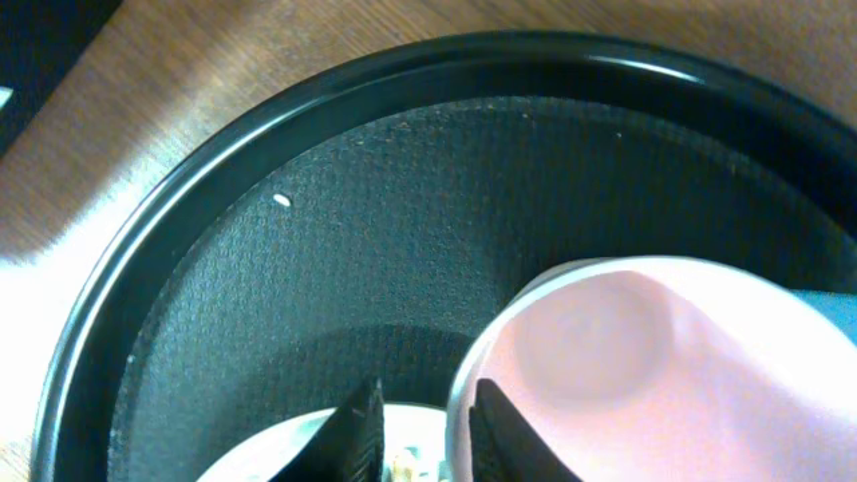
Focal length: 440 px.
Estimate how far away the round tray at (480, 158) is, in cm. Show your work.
Actual size ≈ 27.8 cm
Opposite edges: (66, 328), (822, 114)
Apparent size = √((822 − 66)² + (328 − 114)²) = 786 px
Distance = focal length × actual size ÷ apparent size = 440 × 27.8 ÷ 786 = 15.6 cm
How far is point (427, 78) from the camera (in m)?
0.16
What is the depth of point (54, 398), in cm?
16.2
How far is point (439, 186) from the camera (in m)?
0.17
